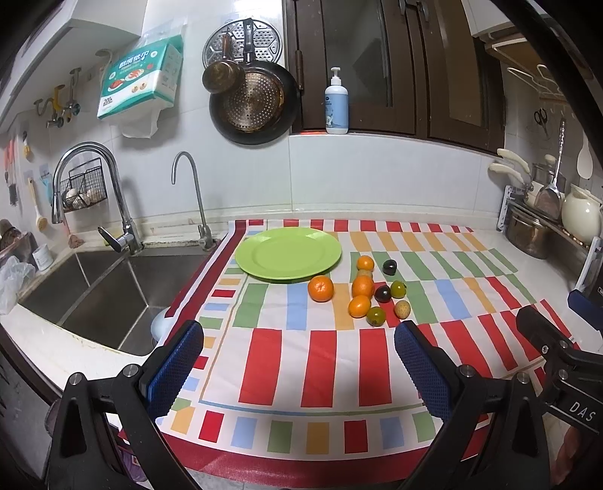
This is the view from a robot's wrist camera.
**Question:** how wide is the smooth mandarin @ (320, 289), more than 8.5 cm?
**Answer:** no

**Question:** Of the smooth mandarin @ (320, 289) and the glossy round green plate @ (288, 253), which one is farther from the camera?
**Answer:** glossy round green plate

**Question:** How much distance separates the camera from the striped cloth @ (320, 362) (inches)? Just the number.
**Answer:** 10.2

